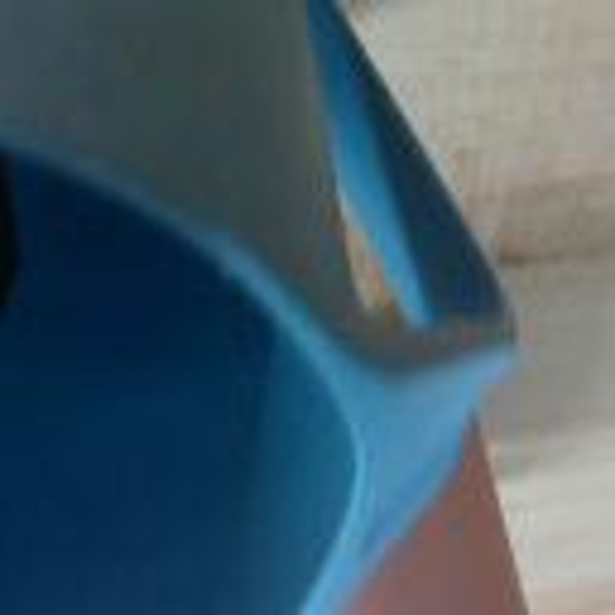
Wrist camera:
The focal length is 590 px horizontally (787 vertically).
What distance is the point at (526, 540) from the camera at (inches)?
11.4 inches
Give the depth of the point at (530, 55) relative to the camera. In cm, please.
14.9 centimetres
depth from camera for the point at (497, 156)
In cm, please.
16.4 centimetres
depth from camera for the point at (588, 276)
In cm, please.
19.4 centimetres
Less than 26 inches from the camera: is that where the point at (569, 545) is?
yes
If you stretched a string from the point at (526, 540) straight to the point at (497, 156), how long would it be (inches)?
7.1 inches
